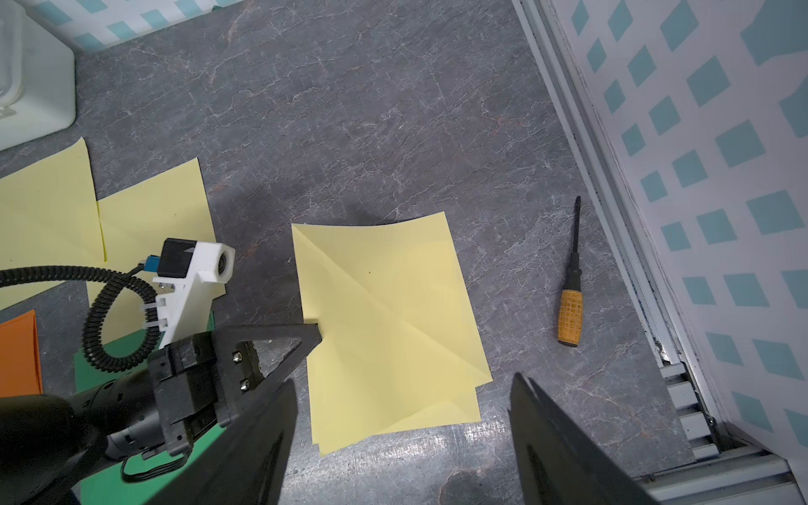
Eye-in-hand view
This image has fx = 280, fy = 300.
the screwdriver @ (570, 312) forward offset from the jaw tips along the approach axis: 182 millimeters.
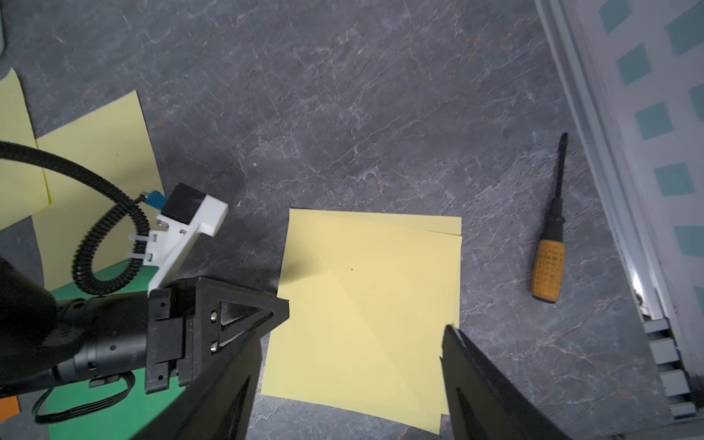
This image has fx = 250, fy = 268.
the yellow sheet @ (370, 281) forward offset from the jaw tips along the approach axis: 151 millimeters.
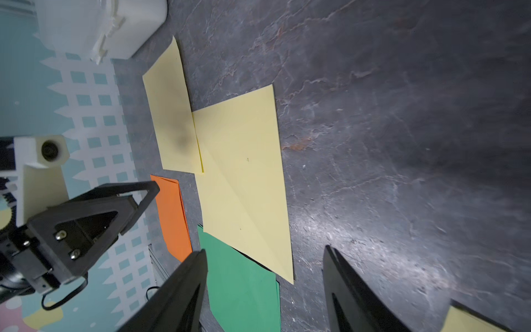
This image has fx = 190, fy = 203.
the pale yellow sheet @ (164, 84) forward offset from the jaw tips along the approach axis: 284 millimeters.
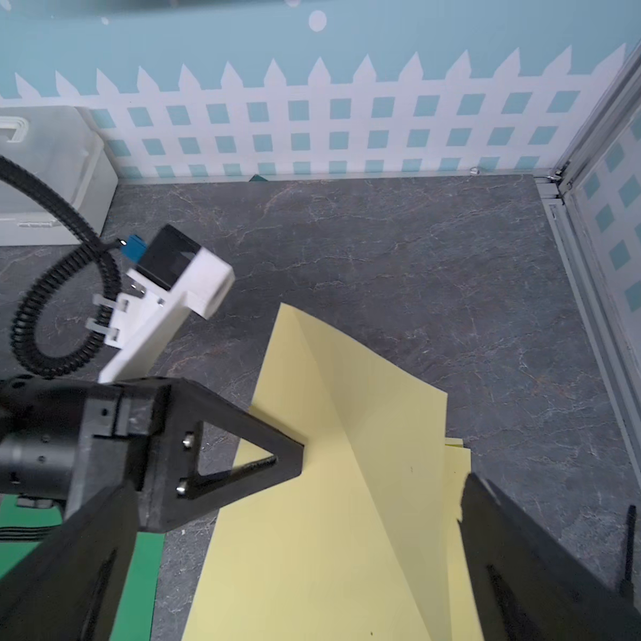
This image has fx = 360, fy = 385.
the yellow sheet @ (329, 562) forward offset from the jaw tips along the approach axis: 52 millimeters.
